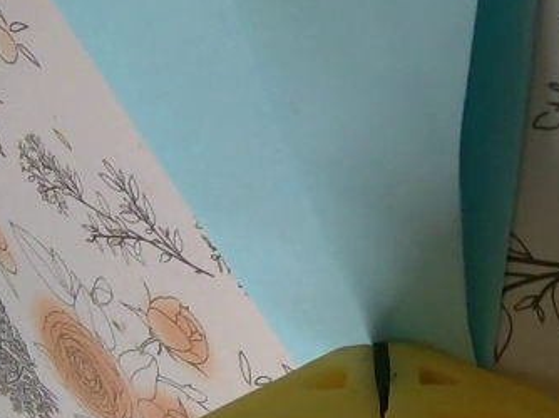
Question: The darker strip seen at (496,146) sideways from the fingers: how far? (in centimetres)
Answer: Around 1cm to the right.

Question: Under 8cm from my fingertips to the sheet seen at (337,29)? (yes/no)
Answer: yes

